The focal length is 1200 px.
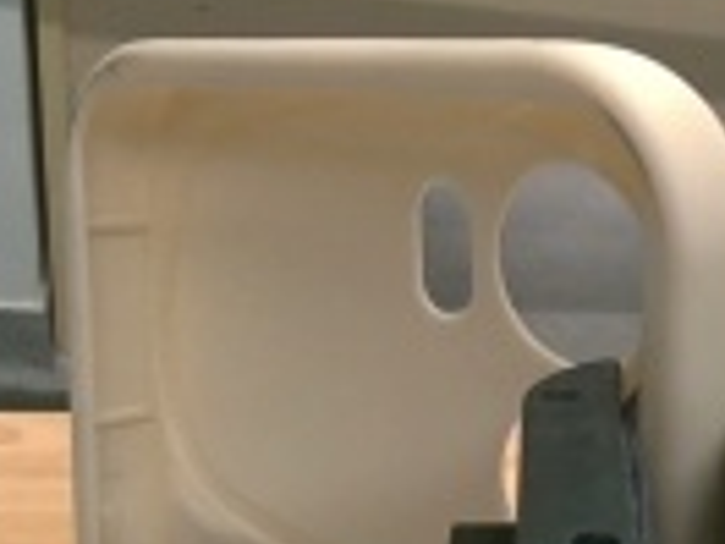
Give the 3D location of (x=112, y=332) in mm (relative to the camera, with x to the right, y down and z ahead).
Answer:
(-26, 7, 131)

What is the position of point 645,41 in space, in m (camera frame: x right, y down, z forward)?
(0.329, -0.266, 1.374)

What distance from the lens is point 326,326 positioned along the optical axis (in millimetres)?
125

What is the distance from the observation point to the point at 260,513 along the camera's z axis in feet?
0.42

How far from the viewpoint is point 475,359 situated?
0.12m

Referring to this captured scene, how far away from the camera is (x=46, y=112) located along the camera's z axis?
133.2cm

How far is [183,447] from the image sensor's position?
0.13 metres

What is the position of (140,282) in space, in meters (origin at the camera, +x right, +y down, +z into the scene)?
(-0.023, 0.002, 0.133)

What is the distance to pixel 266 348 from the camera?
0.13 meters

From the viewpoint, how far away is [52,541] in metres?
0.32

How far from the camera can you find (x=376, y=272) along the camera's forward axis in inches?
4.75

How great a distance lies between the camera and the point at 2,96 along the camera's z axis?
129.7 cm
